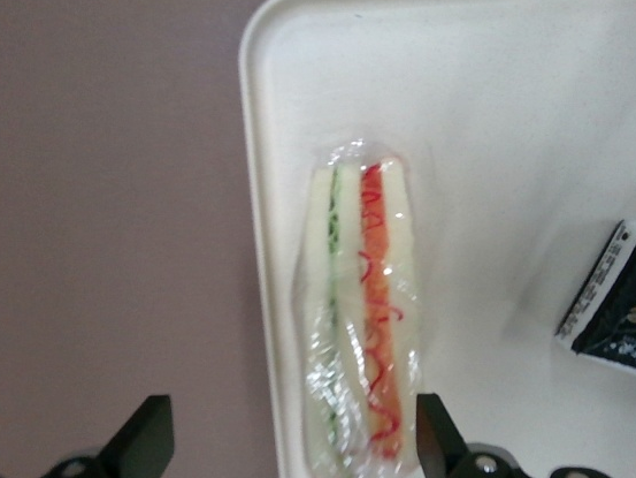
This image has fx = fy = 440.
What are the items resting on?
A white tray
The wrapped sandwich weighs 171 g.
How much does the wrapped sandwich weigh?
171 g
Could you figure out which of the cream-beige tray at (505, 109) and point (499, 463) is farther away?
cream-beige tray at (505, 109)
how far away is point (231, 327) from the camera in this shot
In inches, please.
10.6
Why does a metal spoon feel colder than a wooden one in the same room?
Metal conducts heat away from your hand faster than wood does.
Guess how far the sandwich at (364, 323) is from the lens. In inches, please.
8.5
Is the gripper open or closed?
Open
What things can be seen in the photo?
A wrapped sandwich, a black and white package, a tray and gripper fingers
